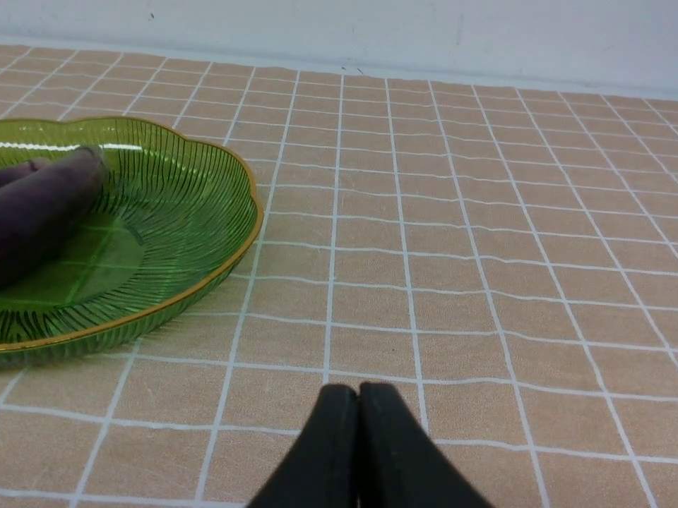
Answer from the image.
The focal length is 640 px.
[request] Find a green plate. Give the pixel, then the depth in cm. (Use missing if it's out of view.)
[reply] (181, 204), 40.1 cm
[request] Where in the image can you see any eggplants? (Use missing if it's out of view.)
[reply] (12, 218)
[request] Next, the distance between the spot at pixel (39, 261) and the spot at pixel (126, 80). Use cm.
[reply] 32.5 cm.
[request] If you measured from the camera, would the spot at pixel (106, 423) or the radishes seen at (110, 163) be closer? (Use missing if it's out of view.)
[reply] missing
